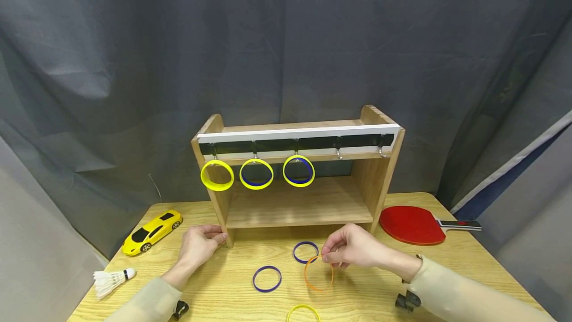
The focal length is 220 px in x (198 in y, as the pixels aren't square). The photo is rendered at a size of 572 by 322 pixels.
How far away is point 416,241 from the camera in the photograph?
22.67 inches

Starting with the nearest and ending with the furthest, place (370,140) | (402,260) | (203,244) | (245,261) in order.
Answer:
(402,260) < (370,140) < (203,244) < (245,261)

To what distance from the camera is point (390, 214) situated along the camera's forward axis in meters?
0.654

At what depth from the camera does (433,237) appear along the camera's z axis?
57.9 centimetres

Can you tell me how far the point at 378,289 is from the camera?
0.481m

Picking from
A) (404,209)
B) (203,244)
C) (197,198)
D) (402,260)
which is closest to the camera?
(402,260)

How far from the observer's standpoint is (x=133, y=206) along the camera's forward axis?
71.3 centimetres

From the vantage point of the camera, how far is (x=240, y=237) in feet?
2.111

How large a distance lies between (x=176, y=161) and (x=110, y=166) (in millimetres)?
161

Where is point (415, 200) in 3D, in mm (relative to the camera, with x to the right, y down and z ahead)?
(448, 147, 714)

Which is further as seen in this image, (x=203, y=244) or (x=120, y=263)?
(x=120, y=263)

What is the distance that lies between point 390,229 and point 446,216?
18.2 cm

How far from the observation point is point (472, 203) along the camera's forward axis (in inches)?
25.15

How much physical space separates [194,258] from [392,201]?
2.018 ft

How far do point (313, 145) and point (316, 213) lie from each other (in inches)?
9.38

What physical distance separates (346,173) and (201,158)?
1.474 ft

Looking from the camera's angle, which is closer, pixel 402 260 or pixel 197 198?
pixel 402 260

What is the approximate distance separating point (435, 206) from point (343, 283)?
41.4 cm

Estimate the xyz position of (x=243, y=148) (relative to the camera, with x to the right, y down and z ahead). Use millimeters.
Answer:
(-67, -24, 421)

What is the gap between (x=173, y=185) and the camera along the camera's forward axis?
2.438 ft

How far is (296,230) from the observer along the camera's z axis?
65.2cm

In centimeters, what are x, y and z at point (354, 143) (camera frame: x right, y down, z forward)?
(14.6, -3.6, 42.0)

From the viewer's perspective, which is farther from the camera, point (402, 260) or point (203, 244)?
point (203, 244)
